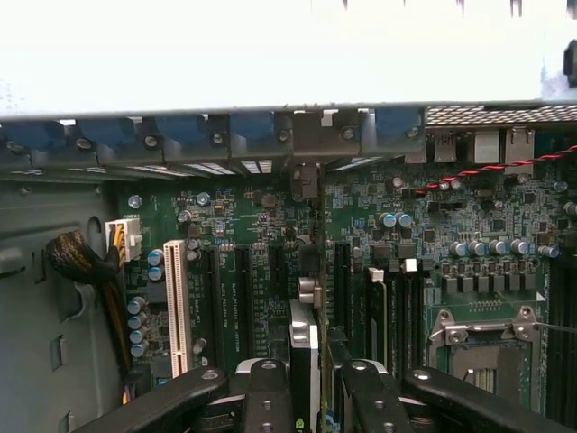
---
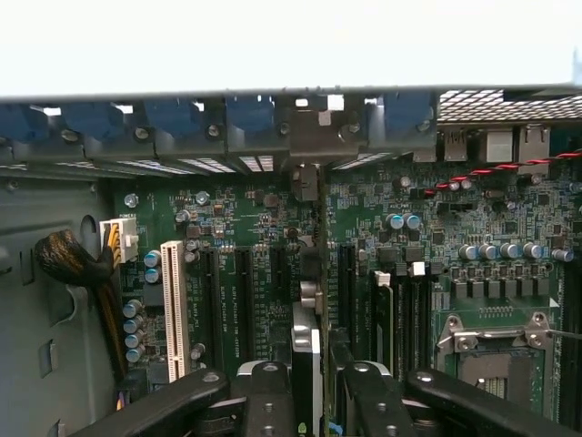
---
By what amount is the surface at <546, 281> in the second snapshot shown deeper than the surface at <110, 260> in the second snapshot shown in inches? Approx. 1.8 in.
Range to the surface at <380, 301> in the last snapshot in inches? Approx. 8.1 in.
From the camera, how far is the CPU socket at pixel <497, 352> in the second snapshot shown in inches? Approx. 8.8 in.
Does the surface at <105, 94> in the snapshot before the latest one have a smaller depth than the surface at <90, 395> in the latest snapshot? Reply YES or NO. YES.
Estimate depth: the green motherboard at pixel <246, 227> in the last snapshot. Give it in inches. Approx. 8.4 in.
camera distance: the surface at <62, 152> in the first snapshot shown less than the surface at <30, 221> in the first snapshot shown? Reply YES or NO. YES.
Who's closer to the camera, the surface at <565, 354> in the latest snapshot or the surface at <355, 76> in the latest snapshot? The surface at <355, 76> in the latest snapshot.
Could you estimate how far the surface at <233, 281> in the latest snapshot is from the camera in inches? Approx. 8.5 in.
